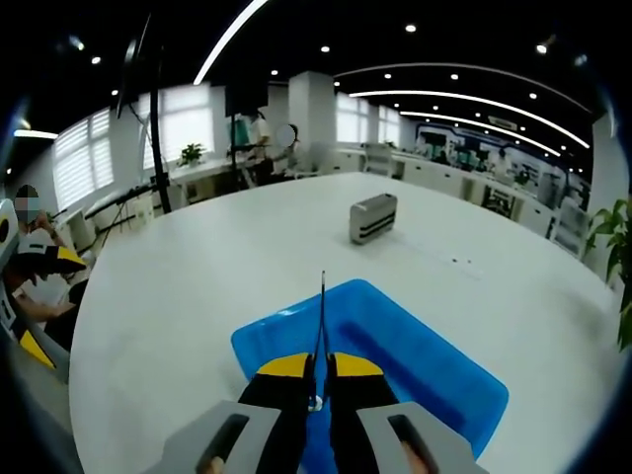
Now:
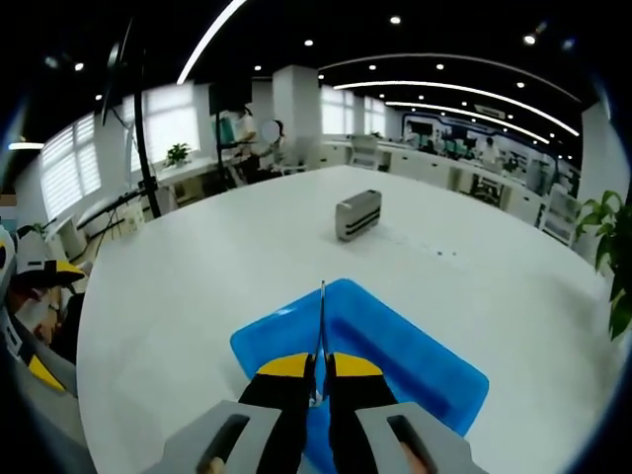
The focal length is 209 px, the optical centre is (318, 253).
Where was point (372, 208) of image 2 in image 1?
[387, 212]
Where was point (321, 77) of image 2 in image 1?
[337, 84]
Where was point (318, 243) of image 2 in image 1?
[331, 245]
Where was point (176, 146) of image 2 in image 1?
[190, 146]
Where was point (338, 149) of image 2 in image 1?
[351, 157]
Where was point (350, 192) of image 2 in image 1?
[365, 194]
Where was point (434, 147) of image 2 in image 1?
[447, 158]
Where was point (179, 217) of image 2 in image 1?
[188, 214]
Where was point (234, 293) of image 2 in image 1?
[241, 291]
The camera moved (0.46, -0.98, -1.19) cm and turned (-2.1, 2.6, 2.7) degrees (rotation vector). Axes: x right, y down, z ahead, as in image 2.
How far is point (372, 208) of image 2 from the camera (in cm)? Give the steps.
Match in image 1: (387, 212)
Lens distortion: small
Corrected for the turn = (387, 212) rotated by (2.1, -2.6, -2.7) degrees = (375, 202)
Disparity in y = 202 - 208 = -6 px, too small to triangulate
Estimated depth ≈ 37.6 cm
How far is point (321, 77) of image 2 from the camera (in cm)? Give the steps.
Match in image 1: (337, 84)
Lens distortion: too large to triangulate
Estimated depth ≈ 358.3 cm
